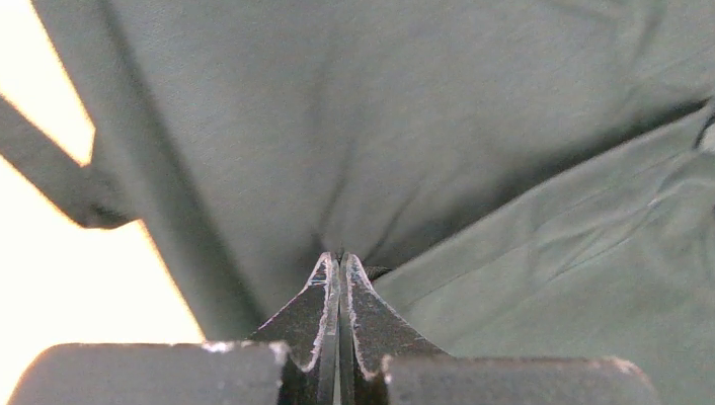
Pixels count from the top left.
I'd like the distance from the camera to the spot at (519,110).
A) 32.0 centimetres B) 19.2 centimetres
B
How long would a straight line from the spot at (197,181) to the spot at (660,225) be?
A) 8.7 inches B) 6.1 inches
A
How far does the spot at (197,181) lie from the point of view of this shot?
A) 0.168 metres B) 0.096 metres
A
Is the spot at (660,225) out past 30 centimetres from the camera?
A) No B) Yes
A
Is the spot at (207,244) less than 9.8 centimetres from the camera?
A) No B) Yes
A
